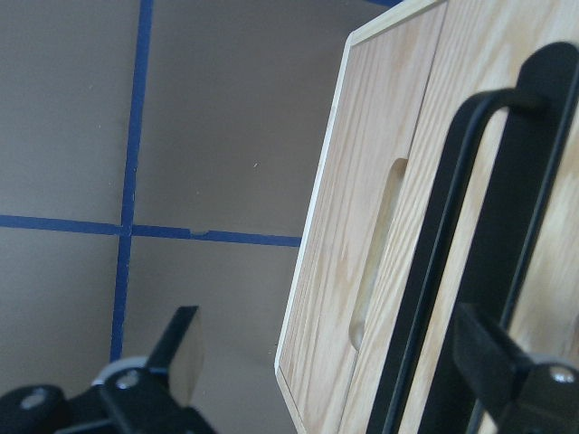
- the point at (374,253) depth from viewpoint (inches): 10.5
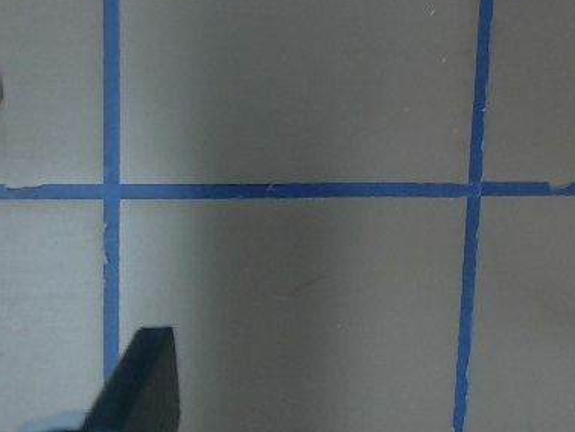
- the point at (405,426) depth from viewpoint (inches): 19.9
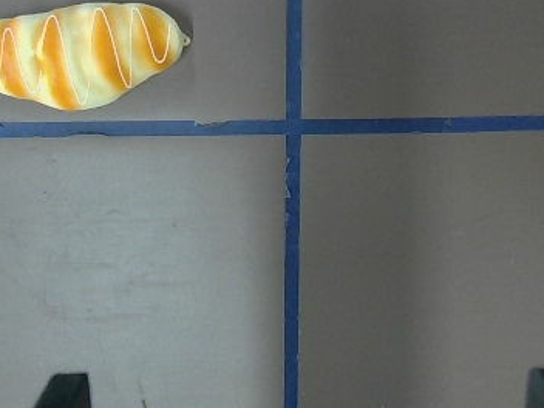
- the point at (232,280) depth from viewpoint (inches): 19.1
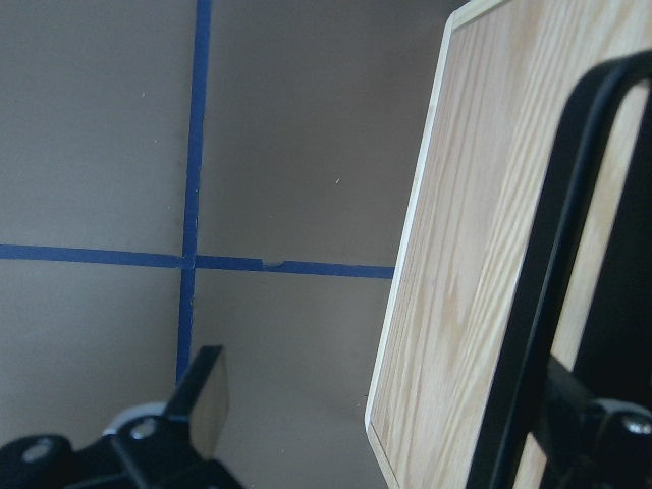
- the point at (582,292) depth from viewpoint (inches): 6.9
